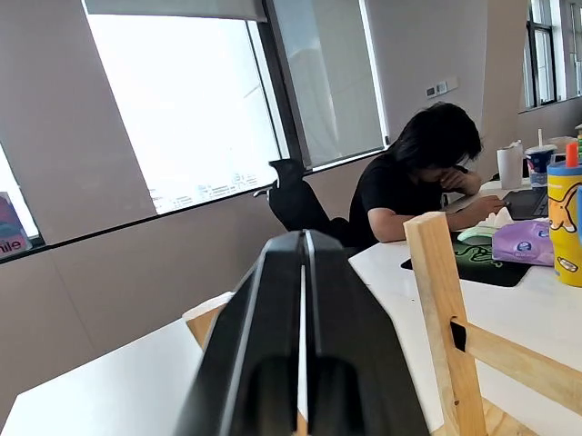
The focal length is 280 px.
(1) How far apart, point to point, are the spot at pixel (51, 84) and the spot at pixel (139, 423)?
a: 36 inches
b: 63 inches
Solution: b
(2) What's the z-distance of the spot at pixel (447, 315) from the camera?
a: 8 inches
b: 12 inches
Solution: a
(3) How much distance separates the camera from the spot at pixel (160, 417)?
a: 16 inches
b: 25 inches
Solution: a
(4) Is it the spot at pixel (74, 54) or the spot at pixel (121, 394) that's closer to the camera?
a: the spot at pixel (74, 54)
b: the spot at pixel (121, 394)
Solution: b
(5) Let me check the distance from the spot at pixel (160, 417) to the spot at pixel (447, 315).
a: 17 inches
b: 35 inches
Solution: a
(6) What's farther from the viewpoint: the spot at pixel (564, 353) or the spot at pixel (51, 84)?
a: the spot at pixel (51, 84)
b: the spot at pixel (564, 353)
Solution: a
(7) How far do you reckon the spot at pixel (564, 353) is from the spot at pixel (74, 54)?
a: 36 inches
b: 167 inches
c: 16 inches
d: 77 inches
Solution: d
